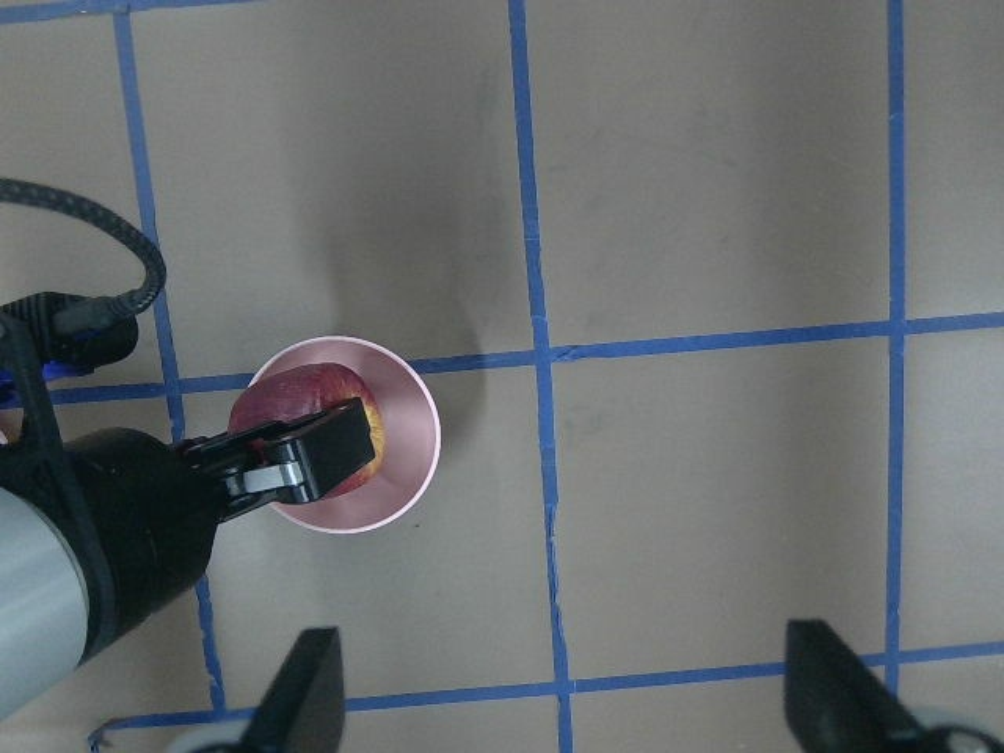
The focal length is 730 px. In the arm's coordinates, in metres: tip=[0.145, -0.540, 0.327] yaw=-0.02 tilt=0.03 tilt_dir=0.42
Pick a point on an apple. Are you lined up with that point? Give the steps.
Apple: at (287, 396)
Where the gripper would land: (514, 421)
Gap right in the picture ≈ -0.117 m
Gap up in the picture ≈ 0.033 m
Picture right, in the arm's axes = (cos(yaw), sin(yaw)) = (cos(-0.02), sin(-0.02)) = (1.000, -0.020)
Picture up, in the arm's axes = (-sin(yaw), cos(yaw)) = (0.020, 1.000)
Move = gap right × picture right + gap up × picture up = -0.117 × (1.000, -0.020) + 0.033 × (0.020, 1.000) = (-0.116, 0.035) m
New position = tip + move = (0.145, -0.540) + (-0.116, 0.035) = (0.029, -0.505) m
Distance to move = √((-0.116)² + 0.035²) = 0.121 m
Lined up (within 0.02 m)? 0.121 ≥ 0.02, so no
